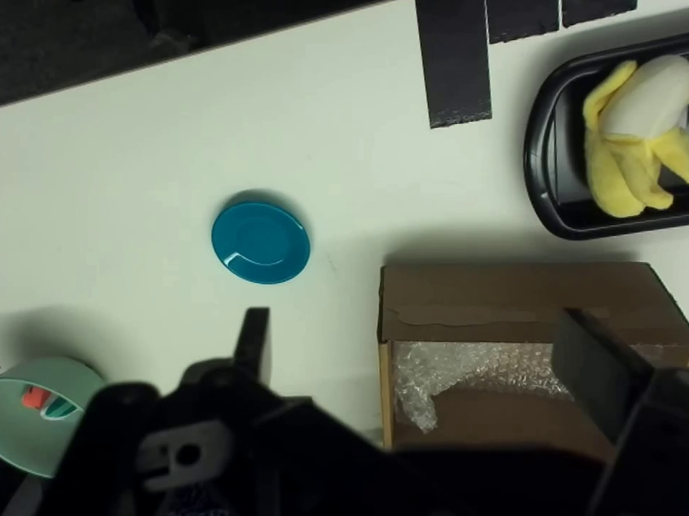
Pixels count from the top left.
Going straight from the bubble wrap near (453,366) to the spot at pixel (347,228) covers 16.5 cm.
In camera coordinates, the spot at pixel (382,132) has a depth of 45.6 cm.
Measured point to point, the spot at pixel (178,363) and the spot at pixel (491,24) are 48.5 cm apart.
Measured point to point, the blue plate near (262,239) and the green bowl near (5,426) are 41.0 cm apart.
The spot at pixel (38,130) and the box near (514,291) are 45.7 cm apart.
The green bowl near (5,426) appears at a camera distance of 61.3 cm.
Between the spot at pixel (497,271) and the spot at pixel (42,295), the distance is 49.5 cm.
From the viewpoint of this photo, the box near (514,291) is 46.7 cm away.
